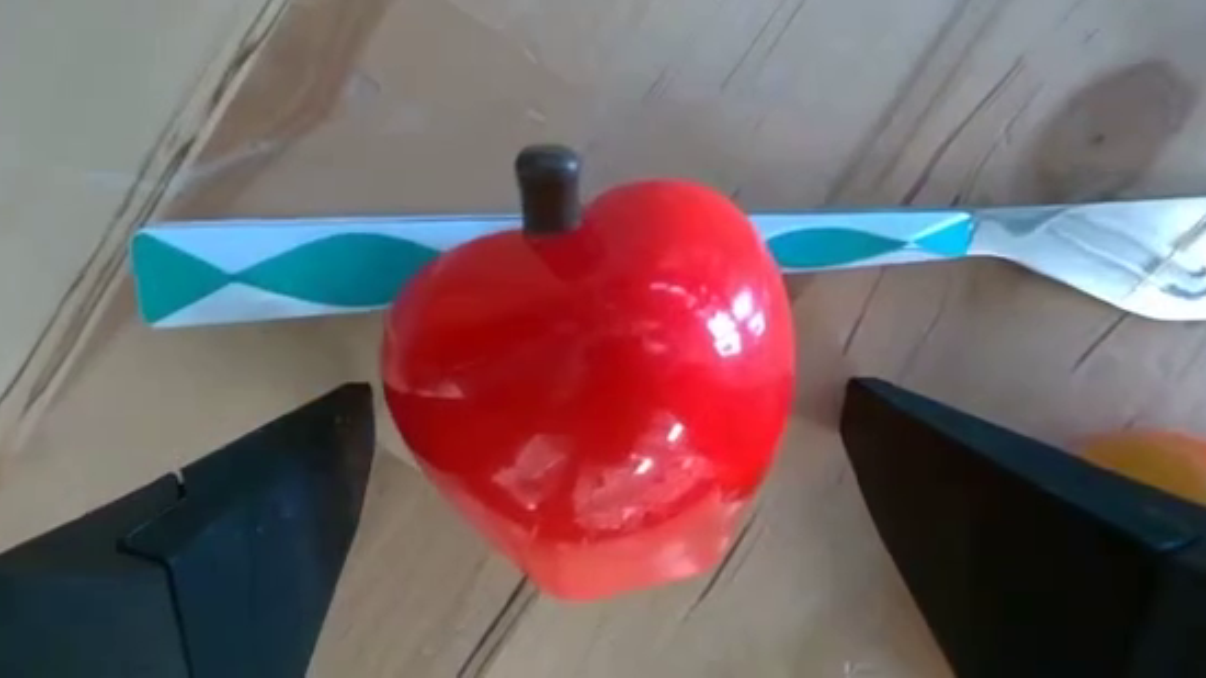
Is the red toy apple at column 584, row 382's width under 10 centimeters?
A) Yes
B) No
A

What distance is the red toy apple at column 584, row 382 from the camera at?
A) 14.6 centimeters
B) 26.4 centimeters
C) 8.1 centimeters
C

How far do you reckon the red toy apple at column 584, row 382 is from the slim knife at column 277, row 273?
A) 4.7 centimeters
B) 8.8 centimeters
A

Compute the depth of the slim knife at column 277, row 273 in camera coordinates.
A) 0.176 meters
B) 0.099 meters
B

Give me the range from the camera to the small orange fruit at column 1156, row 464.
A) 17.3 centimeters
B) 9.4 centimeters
B

